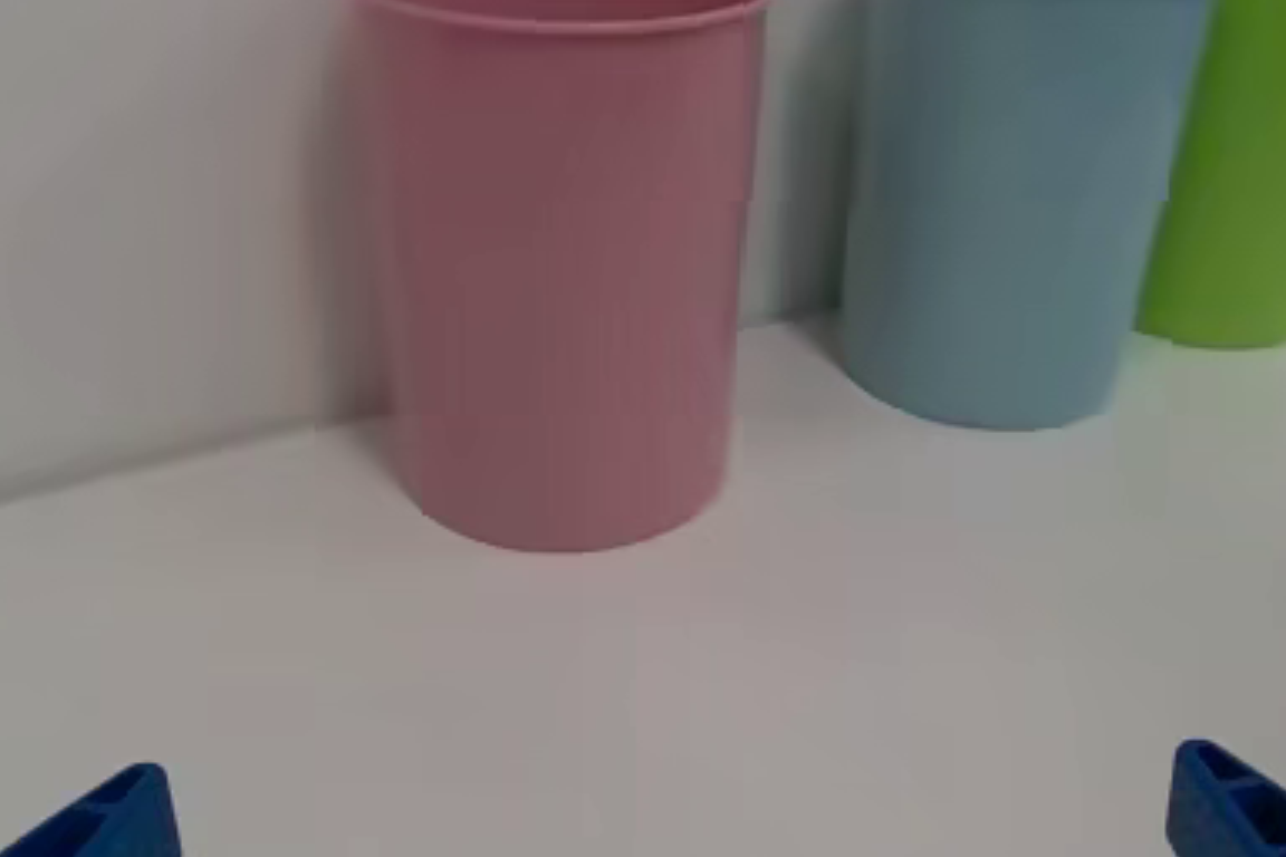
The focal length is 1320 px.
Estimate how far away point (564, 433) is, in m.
0.52
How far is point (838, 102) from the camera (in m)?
0.70
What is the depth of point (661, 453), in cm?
54.8
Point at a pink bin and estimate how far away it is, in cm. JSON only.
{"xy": [564, 182], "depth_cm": 46.7}
